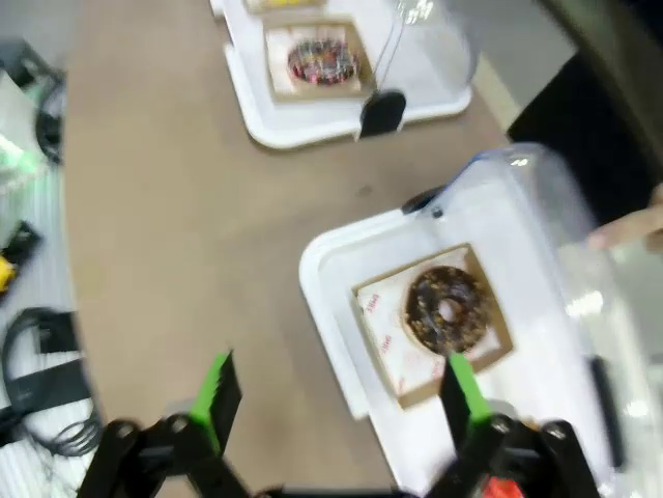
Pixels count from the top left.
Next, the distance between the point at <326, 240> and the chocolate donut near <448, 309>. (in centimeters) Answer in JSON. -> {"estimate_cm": 14.3}
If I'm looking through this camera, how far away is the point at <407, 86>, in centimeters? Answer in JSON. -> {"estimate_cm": 42.1}
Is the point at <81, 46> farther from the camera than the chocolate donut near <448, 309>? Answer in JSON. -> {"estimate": true}
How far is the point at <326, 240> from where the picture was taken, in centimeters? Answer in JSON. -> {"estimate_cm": 37.4}
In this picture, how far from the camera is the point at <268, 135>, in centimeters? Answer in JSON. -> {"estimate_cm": 40.1}
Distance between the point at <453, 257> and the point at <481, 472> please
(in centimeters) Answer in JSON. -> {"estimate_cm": 33.9}
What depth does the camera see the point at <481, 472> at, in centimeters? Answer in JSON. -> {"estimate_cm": 7.3}
